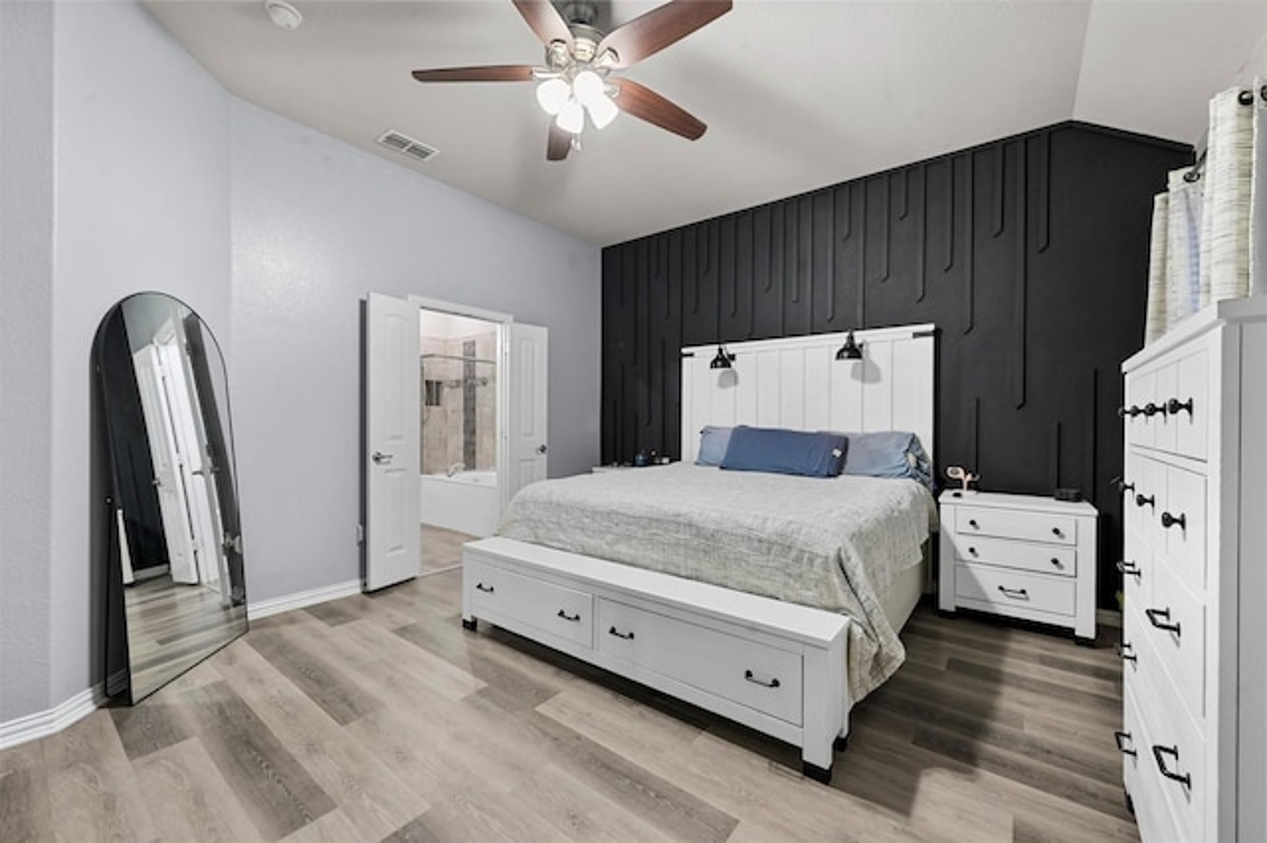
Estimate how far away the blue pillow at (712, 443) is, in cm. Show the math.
Endpoints: (714, 425), (714, 466)
Real size ≈ 30.8 cm
Apparent size = 466 − 425 = 41 px
Focal length ≈ 540 px
Depth = focal length × real size / apparent size = 540 × 30.8 / 41 = 405.7 cm
